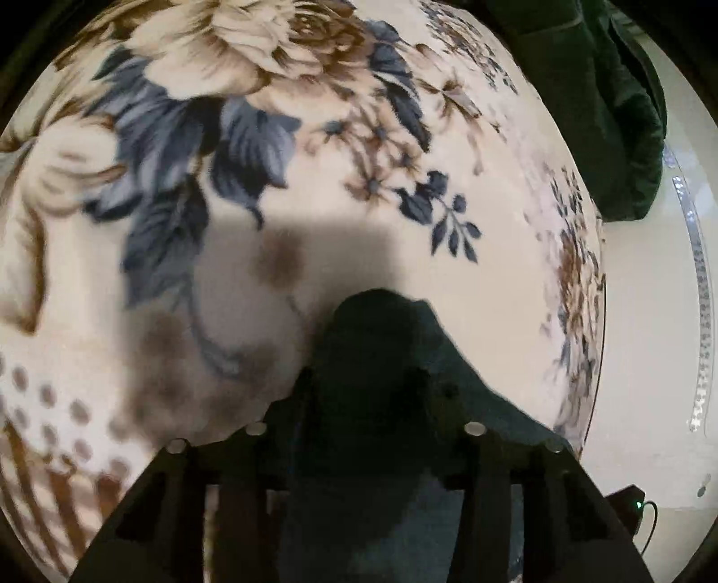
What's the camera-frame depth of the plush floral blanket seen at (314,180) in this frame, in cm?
Its depth is about 11.2 cm.
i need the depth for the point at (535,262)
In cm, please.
21.5 cm, roughly.
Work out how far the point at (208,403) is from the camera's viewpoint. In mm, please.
I'd estimate 88 mm.
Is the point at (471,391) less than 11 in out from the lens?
Yes.
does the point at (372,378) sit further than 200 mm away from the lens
No.
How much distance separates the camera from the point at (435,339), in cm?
Somewhere near 13.5 cm.
